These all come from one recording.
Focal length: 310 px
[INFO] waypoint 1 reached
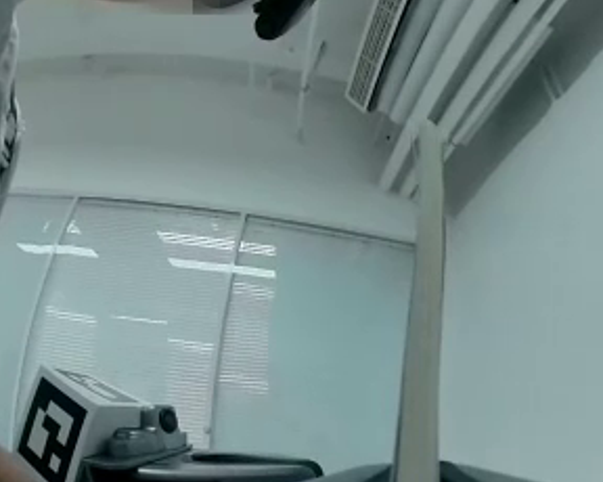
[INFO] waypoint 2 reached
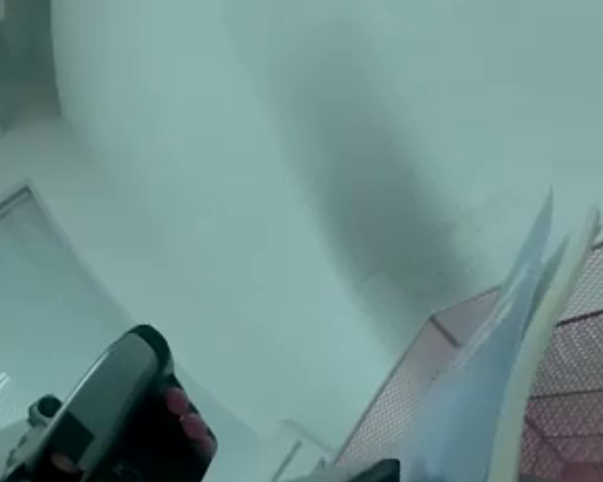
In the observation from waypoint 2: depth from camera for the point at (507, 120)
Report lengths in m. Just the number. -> 0.32
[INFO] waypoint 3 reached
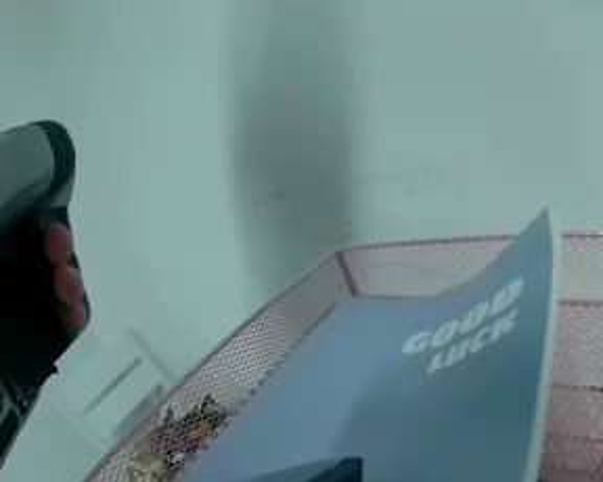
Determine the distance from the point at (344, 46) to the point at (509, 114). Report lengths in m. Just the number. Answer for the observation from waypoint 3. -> 0.23
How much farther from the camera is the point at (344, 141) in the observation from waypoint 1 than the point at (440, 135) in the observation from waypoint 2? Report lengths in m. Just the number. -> 1.76
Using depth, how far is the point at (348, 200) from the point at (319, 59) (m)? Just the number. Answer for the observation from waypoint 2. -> 0.21
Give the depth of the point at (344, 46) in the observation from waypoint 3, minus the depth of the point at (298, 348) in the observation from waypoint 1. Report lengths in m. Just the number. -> -1.13
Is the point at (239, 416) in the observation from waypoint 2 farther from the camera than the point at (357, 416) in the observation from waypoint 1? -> Nope.
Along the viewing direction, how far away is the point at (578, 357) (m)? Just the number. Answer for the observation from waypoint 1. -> 0.73
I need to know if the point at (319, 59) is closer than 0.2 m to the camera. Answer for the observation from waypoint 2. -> Nope.
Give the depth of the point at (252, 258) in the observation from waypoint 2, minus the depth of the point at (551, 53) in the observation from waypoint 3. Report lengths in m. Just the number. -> 0.45
